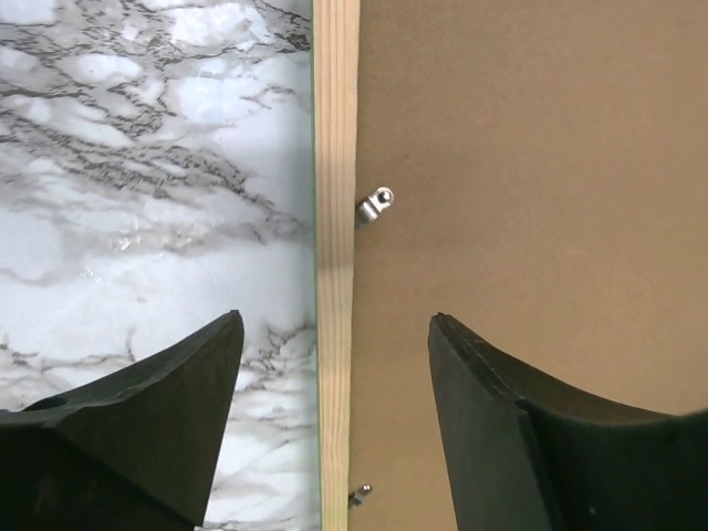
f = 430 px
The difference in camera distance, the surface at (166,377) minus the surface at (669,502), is 4.8 cm.
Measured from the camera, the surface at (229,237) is 18.5 cm away.
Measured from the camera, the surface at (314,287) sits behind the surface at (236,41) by 4.1 cm.
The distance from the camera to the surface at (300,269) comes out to 19.7 cm.
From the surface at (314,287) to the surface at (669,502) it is 16.1 cm.
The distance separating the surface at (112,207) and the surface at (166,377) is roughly 11.3 cm.
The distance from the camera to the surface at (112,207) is 17.3 cm.
